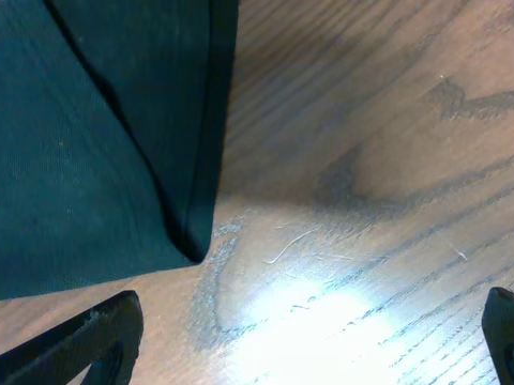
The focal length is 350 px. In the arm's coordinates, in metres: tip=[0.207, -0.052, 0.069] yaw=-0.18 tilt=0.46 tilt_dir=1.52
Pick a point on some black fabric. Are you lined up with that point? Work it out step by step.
Black fabric: at (69, 230)
Going straight down, the gripper lands at: (320, 263)
Gap right in the picture ~ -0.134 m
Gap up in the picture ~ 0.015 m
Picture right, in the arm's axes = (cos(yaw), sin(yaw)) = (cos(-0.18), sin(-0.18)) = (0.984, -0.179)
Picture up, in the arm's axes = (-sin(yaw), cos(yaw)) = (0.179, 0.984)
Move = gap right * picture right + gap up * picture up = -0.134 * (0.984, -0.179) + 0.015 * (0.179, 0.984) = (-0.129, 0.039) m
Target = tip + move = (0.207, -0.052) + (-0.129, 0.039) = (0.078, -0.013) m
Distance to move = sqrt((-0.129)**2 + 0.039**2) = 0.135 m
Lined up (within 0.02 m)? 0.135 >= 0.02, so no
